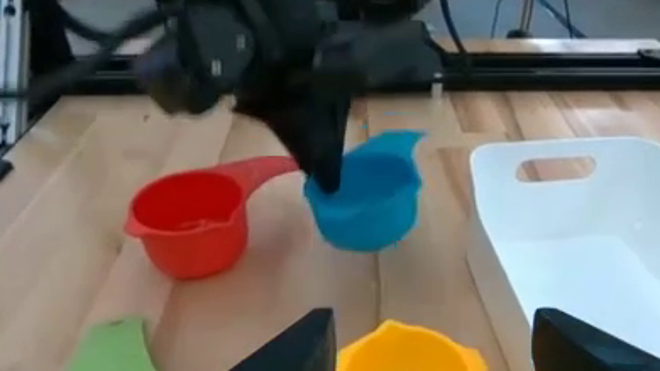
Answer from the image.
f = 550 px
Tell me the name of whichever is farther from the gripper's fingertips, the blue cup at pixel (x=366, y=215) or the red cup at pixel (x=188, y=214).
The red cup.
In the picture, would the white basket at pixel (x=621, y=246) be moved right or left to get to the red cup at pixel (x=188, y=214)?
Left.
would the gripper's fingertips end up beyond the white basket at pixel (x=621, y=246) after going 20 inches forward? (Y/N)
Y.
